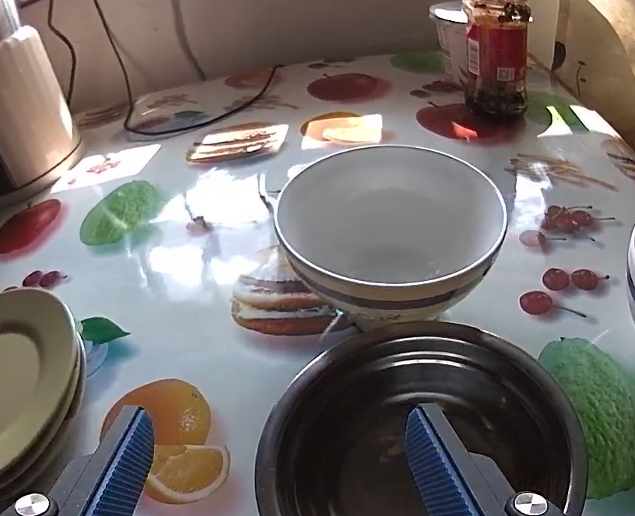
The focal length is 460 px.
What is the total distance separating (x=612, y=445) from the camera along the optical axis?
7.00 inches

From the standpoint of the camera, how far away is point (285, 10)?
578 millimetres

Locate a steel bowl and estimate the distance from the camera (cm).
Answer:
(353, 481), 18.6 cm

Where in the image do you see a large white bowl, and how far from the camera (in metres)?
(391, 224), 0.249 metres

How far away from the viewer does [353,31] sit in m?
0.595

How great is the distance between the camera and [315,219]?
0.241 m

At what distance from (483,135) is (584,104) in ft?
0.555

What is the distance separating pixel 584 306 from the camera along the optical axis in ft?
0.790

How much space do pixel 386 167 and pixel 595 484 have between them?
196 mm

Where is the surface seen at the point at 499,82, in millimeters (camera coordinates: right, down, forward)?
(170, -163, 385)

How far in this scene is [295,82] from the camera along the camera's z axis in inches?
21.45

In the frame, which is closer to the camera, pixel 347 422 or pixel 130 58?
pixel 347 422

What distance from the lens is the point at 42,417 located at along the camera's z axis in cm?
19.5

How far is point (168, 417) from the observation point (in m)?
0.225

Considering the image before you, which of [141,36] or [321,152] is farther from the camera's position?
[141,36]

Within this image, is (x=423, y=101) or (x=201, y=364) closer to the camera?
(x=201, y=364)

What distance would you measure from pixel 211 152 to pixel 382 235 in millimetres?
248

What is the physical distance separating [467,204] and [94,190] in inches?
13.90

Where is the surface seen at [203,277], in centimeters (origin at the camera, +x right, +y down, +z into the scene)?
(-7.6, 1.3, 30.2)

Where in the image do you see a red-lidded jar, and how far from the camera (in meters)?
[496, 43], 0.361 meters
